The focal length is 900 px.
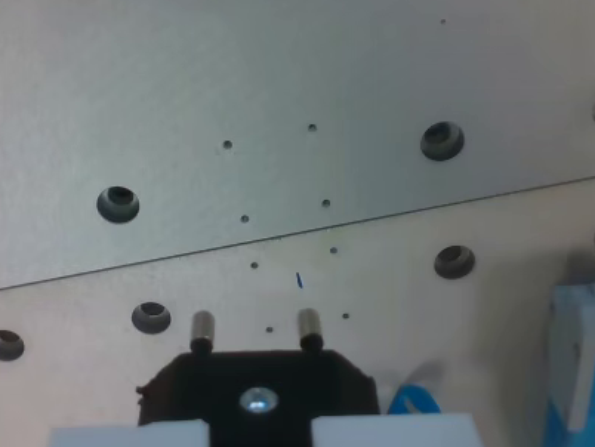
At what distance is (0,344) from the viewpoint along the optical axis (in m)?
0.417

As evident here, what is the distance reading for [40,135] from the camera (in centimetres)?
36.8

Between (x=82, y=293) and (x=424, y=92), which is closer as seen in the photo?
(x=424, y=92)

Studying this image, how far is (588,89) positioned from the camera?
15.04 inches

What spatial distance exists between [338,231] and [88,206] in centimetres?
11.1

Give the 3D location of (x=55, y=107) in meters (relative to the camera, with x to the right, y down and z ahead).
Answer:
(-0.099, -0.048, 0.363)

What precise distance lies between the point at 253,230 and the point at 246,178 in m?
0.026

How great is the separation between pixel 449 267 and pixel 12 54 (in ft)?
0.698

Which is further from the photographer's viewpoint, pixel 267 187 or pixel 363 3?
pixel 267 187

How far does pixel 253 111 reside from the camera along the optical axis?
371mm

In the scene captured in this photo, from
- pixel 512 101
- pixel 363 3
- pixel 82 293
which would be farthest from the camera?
pixel 82 293

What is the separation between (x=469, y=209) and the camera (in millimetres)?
404

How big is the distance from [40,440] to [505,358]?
23.3cm

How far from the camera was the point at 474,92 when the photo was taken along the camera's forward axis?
0.377 meters

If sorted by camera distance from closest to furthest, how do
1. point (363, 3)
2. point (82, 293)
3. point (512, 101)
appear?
point (363, 3) < point (512, 101) < point (82, 293)

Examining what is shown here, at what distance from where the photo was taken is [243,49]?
14.11 inches

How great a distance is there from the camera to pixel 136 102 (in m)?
0.365

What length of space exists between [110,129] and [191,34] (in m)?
0.053

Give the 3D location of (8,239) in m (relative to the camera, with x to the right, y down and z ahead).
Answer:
(-0.127, 0.007, 0.390)

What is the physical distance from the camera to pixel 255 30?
0.355m

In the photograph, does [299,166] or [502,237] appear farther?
[502,237]

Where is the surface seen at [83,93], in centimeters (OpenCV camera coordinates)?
(-8.7, -5.3, 36.1)

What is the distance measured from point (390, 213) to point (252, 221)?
0.061 meters
